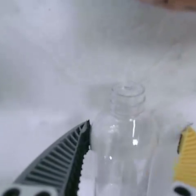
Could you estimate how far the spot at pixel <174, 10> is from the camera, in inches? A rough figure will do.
About 4 inches.
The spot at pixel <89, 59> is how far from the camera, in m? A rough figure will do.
About 0.12 metres.
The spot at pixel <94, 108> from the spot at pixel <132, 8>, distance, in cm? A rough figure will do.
About 7 centimetres.
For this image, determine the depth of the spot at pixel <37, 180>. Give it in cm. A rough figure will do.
About 8 centimetres.
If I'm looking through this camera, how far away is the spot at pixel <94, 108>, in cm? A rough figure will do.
About 13 centimetres.
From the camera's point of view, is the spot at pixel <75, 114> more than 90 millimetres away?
Yes.
